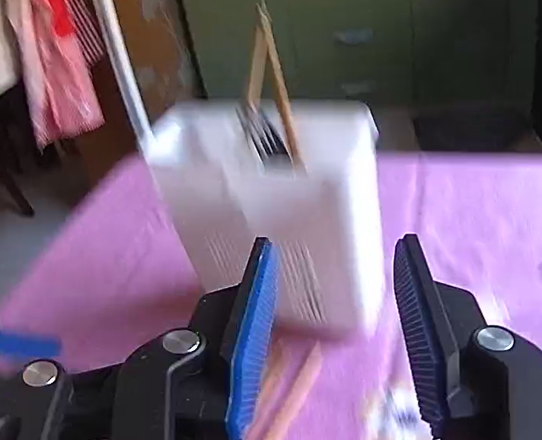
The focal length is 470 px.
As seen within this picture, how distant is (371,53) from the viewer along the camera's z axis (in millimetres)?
1746

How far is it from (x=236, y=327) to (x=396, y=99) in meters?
1.926

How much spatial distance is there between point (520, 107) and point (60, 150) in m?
2.132

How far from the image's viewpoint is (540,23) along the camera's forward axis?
1.262 m

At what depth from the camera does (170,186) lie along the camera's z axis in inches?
11.72

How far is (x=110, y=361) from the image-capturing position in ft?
1.203

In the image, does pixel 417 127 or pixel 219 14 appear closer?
pixel 219 14

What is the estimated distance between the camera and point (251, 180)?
0.263 m

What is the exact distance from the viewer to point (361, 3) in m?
1.608

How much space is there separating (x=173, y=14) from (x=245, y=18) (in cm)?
28.6

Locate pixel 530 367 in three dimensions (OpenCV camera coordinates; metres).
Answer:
(0.043, 0.027, 0.069)

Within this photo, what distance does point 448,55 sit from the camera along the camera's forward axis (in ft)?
5.590

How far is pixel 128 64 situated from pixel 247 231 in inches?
45.16

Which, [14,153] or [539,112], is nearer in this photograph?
[539,112]

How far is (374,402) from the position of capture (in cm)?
29.6

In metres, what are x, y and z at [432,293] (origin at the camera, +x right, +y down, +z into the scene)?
(0.033, 0.016, 0.093)

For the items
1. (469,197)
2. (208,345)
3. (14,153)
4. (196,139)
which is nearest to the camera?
(208,345)

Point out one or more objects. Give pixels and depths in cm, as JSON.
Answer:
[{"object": "holder", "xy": [288, 215], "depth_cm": 27.1}]
